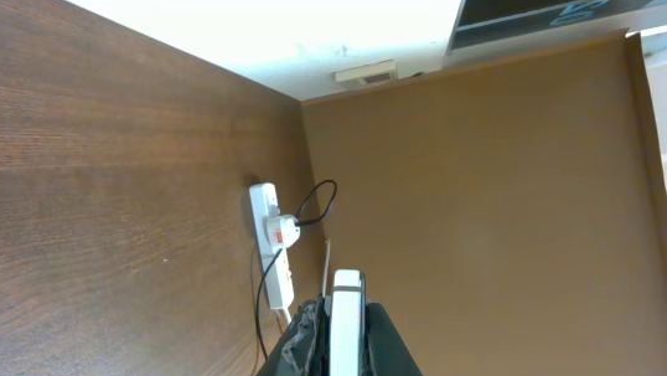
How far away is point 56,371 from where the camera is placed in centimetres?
29.6

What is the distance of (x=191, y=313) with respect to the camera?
1.498ft

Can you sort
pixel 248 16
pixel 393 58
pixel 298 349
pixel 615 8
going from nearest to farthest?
1. pixel 298 349
2. pixel 248 16
3. pixel 393 58
4. pixel 615 8

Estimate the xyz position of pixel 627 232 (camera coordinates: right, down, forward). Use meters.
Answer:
(0.661, 0.100, 0.870)

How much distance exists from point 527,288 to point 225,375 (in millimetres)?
730

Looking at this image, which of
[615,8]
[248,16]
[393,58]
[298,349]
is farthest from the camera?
[615,8]

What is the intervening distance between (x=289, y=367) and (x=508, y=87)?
98.5 cm

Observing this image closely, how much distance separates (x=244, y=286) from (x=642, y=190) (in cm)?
87.0

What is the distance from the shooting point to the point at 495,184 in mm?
936

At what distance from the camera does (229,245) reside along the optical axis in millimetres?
568

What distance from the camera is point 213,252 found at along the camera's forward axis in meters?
0.522

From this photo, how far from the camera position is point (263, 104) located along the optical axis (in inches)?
30.57

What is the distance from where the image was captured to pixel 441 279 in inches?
38.60

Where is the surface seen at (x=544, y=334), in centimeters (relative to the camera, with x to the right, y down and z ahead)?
(49.8, 34.4, 92.7)

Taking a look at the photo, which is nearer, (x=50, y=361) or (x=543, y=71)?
(x=50, y=361)

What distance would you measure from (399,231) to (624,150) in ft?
1.764

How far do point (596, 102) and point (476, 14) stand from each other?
35.4cm

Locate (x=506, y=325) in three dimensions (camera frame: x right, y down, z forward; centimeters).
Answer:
(41.4, 32.9, 94.8)

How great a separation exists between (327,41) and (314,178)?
1.583 ft

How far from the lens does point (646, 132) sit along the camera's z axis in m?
0.838

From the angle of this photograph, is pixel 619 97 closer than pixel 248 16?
No

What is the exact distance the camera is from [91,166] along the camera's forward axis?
35.5 centimetres
